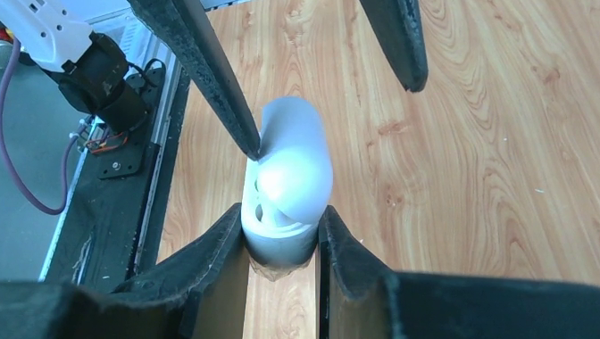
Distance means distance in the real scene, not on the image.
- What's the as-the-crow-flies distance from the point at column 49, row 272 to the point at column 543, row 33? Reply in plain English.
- The actual distance between the point at column 49, row 272 and the point at column 543, row 33 is close to 0.669m.
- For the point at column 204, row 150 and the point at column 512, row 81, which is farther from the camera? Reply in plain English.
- For the point at column 204, row 150 versus the point at column 512, row 81, the deeper object is the point at column 204, row 150.
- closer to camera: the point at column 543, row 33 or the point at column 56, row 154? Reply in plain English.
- Measured from the camera, the closer of the point at column 543, row 33 and the point at column 56, row 154 is the point at column 543, row 33.
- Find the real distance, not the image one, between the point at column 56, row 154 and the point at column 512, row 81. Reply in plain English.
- From the point at column 56, row 154 to the point at column 512, row 81 it is 0.644m.
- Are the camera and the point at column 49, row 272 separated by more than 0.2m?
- Yes.
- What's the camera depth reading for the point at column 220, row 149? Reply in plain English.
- The camera depth at the point at column 220, row 149 is 0.503m.
